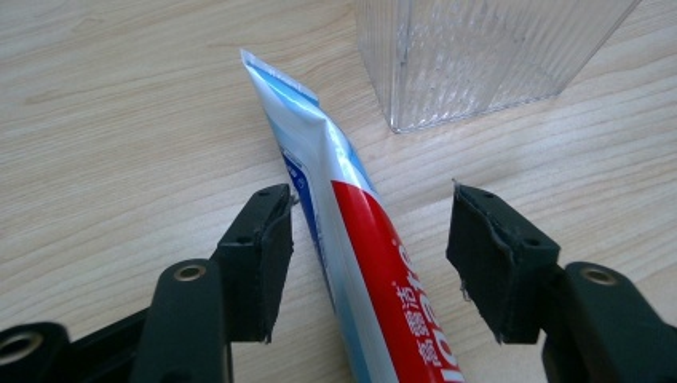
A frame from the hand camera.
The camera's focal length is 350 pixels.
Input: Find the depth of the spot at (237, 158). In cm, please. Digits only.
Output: 18.7
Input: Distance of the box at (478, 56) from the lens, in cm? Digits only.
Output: 14.4
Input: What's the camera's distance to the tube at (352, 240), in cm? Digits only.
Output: 12.2
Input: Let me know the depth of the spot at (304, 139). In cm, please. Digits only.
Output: 14.7
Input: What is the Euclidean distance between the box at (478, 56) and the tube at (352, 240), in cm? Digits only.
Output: 9.4
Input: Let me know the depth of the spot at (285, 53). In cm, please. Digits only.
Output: 21.6
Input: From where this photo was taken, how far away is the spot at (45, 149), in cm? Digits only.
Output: 19.8
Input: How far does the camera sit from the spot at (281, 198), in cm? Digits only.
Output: 9.4
